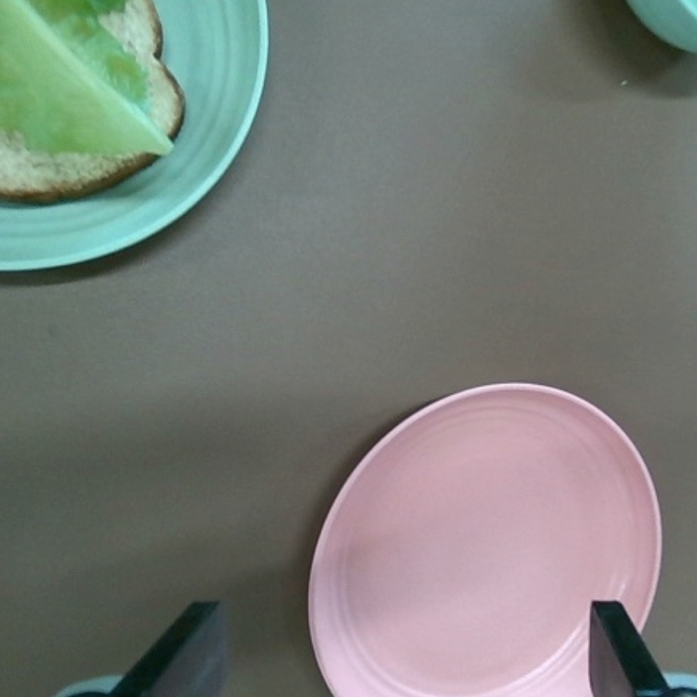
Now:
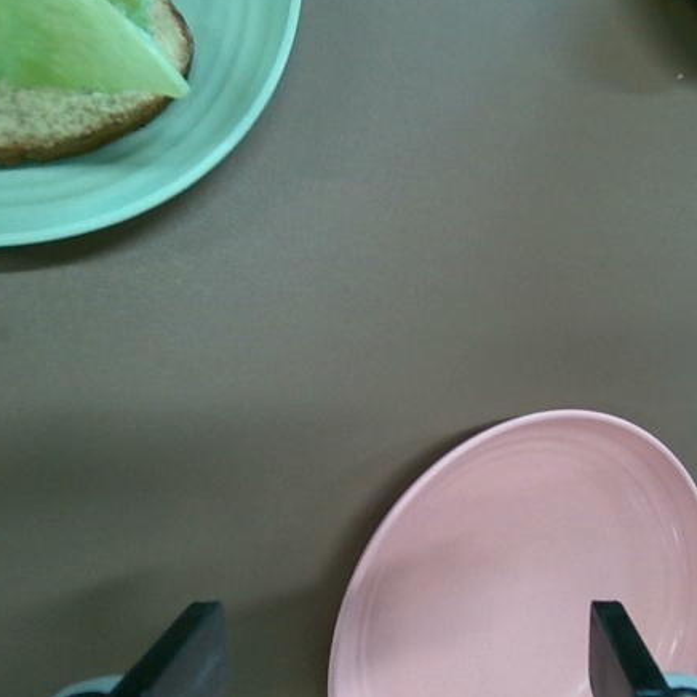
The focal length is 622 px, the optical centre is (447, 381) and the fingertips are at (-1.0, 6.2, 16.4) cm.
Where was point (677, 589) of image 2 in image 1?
[624, 541]
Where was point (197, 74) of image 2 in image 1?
[190, 119]
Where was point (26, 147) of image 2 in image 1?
[61, 190]
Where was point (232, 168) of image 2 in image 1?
[223, 192]
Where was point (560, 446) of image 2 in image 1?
[512, 415]
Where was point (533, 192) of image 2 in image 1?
[484, 195]
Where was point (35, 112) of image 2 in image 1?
[67, 163]
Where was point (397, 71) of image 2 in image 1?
[358, 101]
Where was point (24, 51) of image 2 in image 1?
[54, 127]
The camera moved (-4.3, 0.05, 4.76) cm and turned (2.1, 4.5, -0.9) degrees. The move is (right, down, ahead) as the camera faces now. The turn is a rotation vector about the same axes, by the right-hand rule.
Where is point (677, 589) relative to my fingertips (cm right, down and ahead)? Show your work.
Same point in image 1: (624, 541)
Lens distortion: small
Corrected for the turn = (624, 541) rotated by (-2.1, -4.5, 0.9) degrees = (571, 565)
Disparity in x = 571 - 677 = -106 px
Pixels from centre = 571 - 447 = 124 px
Depth = (focal length * move right - pixels from centre * move ahead) / disparity = (622 * (-4.3) - 124 * 4.76) / (-106) = (-2674.6 - 590.24) / (-106) = -3264.84 / (-106) = 30.8 cm
Right of the camera = (x - centre x) * depth / focal length = (677 - 447) * 30.8 / 622 = 11.4 cm
Down from the camera = (y - centre y) * depth / focal length = (589 - 381) * 30.8 / 622 = 10.3 cm
From the fingertips = (right, down, depth) - fingertips = (11.4, 10.3, 30.8) - (-1.0, 6.2, 16.4) = (12.4, 4.1, 14.4) cm
Between the fingers? no
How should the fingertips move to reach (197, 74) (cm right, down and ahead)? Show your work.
Same point in image 1: (190, 119)
Lens distortion: small
Corrected for the turn = (190, 119) rotated by (-2.1, -4.5, 0.9) degrees = (139, 132)
Disparity in x = 139 - 197 = -58 px
Pixels from centre = 139 - 447 = -308 px
Depth = (focal length * move right - pixels from centre * move ahead) / disparity = (622 * (-4.3) - (-308) * 4.76) / (-58) = (-2674.6 - (-1466.08)) / (-58) = -1208.52 / (-58) = 20.8 cm
Right of the camera = (x - centre x) * depth / focal length = (197 - 447) * 20.8 / 622 = -8.4 cm
Down from the camera = (y - centre y) * depth / focal length = (74 - 381) * 20.8 / 622 = -10.3 cm
From the fingertips = (right, down, depth) - fingertips = (-8.4, -10.3, 20.8) - (-1.0, 6.2, 16.4) = (-7.4, -16.5, 4.4) cm
Between the fingers? no
